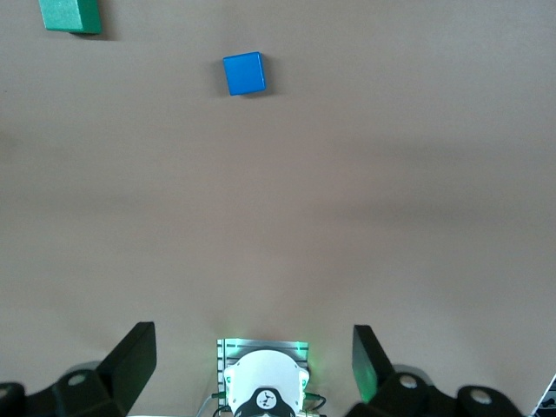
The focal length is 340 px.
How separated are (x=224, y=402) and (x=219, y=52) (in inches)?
28.62

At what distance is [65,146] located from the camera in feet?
1.76

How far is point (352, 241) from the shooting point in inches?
24.19

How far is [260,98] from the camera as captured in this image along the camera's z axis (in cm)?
51.2

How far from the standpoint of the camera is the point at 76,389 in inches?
3.96

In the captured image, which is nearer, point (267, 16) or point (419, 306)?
point (267, 16)

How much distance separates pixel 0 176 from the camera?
1.825 ft

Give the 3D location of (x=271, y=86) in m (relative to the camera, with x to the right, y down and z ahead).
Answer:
(-0.013, -0.186, 0.505)

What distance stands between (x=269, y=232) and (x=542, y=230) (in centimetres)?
49.9

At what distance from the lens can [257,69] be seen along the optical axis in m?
0.45

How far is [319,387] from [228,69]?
2.289 feet

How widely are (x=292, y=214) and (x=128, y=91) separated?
325 millimetres

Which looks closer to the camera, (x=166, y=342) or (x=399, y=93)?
(x=399, y=93)

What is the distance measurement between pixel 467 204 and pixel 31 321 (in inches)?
34.47

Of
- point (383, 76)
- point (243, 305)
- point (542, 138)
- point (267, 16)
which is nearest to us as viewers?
point (267, 16)

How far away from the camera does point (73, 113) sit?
51.7 centimetres

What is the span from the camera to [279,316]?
683mm

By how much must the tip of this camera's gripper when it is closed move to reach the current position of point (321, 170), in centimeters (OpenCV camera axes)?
(8.0, -12.5, 39.6)

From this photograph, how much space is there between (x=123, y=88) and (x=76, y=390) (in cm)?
50.0

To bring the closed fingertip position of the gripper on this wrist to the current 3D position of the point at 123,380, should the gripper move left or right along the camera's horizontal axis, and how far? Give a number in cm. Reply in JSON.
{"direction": "left", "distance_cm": 4.5}

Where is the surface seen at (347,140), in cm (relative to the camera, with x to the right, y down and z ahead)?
(10.9, -11.2, 54.0)

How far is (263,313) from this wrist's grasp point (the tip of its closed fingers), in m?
0.54

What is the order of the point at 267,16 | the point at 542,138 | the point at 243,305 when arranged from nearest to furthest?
the point at 267,16 → the point at 542,138 → the point at 243,305

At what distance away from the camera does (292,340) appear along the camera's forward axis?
70.9cm

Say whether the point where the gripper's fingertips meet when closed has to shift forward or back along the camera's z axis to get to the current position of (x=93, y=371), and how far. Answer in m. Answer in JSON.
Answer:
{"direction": "back", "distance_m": 0.051}

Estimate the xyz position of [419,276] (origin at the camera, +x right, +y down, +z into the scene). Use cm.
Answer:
(26.9, 12.9, 64.7)

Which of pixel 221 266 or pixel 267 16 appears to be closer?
pixel 267 16
